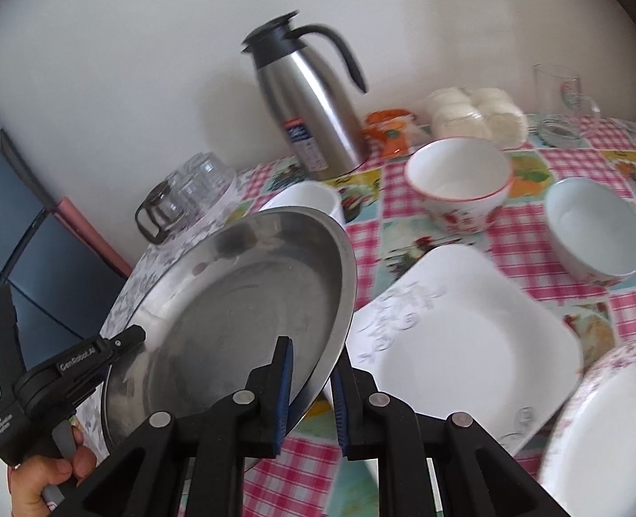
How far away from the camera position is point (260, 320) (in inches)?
7.09

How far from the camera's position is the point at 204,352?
0.614ft

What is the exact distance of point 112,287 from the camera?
1225 mm

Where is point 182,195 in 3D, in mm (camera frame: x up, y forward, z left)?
(137, 521, 285)

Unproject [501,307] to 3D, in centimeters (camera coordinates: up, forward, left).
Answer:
(-3.7, 18.1, -14.7)

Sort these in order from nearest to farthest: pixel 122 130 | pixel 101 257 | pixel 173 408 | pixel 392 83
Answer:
pixel 173 408 < pixel 392 83 < pixel 122 130 < pixel 101 257

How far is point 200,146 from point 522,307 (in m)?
0.763

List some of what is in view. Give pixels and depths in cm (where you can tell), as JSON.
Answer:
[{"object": "floral plate", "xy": [606, 441]}, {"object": "square white plate", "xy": [463, 352], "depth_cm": 18.3}, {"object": "red-rimmed bowl", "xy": [459, 182], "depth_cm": 28.0}]

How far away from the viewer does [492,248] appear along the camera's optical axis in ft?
0.769

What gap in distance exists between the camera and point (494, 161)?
0.235 metres

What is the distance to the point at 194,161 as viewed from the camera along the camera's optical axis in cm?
61.4

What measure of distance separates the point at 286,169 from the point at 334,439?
491 mm

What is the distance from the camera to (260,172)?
0.582 metres

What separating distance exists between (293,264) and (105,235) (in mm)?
1544

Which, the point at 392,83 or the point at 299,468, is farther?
the point at 392,83

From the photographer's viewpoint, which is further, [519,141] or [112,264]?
[112,264]

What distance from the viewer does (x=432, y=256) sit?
0.734 ft

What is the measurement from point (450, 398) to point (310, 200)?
26.3 cm
